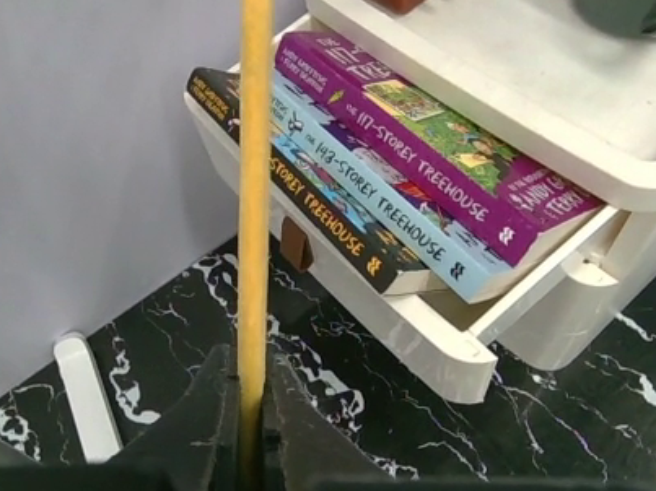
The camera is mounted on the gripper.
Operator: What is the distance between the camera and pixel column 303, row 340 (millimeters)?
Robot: 560 millimeters.
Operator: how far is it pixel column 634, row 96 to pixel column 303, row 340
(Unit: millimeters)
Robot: 318 millimeters
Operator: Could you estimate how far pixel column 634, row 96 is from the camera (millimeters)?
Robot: Roughly 360 millimeters.
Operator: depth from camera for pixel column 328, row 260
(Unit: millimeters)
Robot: Around 369 millimeters.
